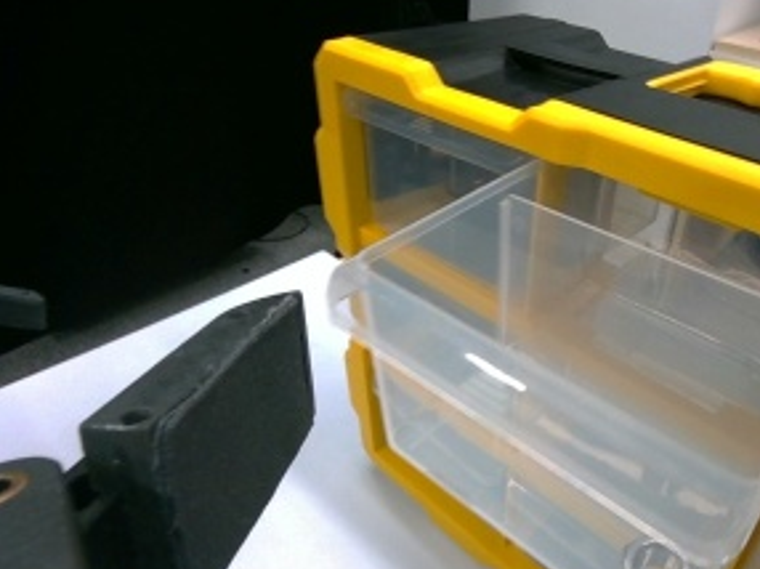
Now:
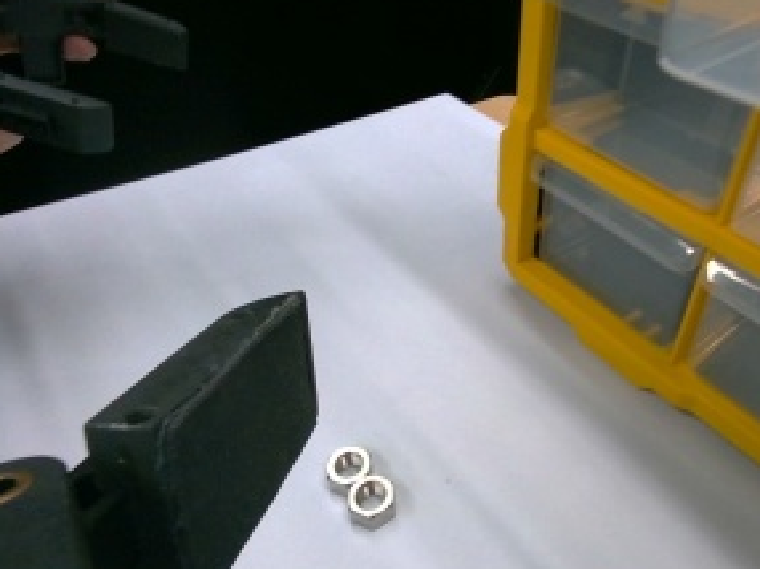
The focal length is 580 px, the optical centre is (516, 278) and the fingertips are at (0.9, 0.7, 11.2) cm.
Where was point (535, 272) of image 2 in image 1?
[388, 461]
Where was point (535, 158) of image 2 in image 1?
[374, 375]
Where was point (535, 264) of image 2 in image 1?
[387, 454]
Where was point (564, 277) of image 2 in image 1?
[411, 467]
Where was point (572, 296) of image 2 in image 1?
[420, 483]
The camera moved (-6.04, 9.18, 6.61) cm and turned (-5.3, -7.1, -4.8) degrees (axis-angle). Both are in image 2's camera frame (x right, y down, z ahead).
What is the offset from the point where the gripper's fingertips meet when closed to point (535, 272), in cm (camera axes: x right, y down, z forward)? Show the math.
Same point in image 1: (388, 461)
Lens distortion: small
Corrected for the turn = (388, 461) rotated by (5.3, 7.1, 4.8) degrees = (452, 393)
Parallax in y = 393 − 272 = 121 px
Pixels from centre = 393 − 278 = 115 px
Depth = (focal length × move down − pixels from centre × move ahead) ÷ parallax = (580 × 9.18 − 115 × 6.61) ÷ 121 = (5324.4 − 760.15) ÷ 121 = 4564.25 ÷ 121 = 37.7 cm
Right of the camera = (x − centre x) × depth ÷ focal length = (535 − 516) × 37.7 ÷ 580 = 1.2 cm
Down from the camera = (y − centre y) × depth ÷ focal length = (272 − 278) × 37.7 ÷ 580 = -0.4 cm
Offset = (right, down, depth) − fingertips = (1.2, -0.4, 37.7) − (0.9, 0.7, 11.2) = (0.3, -1.1, 26.5) cm
Between the fingers? no
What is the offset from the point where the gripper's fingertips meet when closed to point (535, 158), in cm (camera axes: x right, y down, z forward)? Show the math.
Same point in image 1: (374, 375)
Lens distortion: small
Corrected for the turn = (374, 375) rotated by (5.3, 7.1, 4.8) degrees = (444, 310)
Parallax in y = 310 − 158 = 152 px
Pixels from centre = 310 − 278 = 32 px
Depth = (focal length × move down − pixels from centre × move ahead) ÷ parallax = (580 × 9.18 − 32 × 6.61) ÷ 152 = (5324.4 − 211.52) ÷ 152 = 5112.88 ÷ 152 = 33.6 cm
Right of the camera = (x − centre x) × depth ÷ focal length = (535 − 516) × 33.6 ÷ 580 = 1.1 cm
Down from the camera = (y − centre y) × depth ÷ focal length = (158 − 278) × 33.6 ÷ 580 = -7.0 cm
Offset = (right, down, depth) − fingertips = (1.1, -7.0, 33.6) − (0.9, 0.7, 11.2) = (0.2, -7.7, 22.4) cm
Between the fingers? no
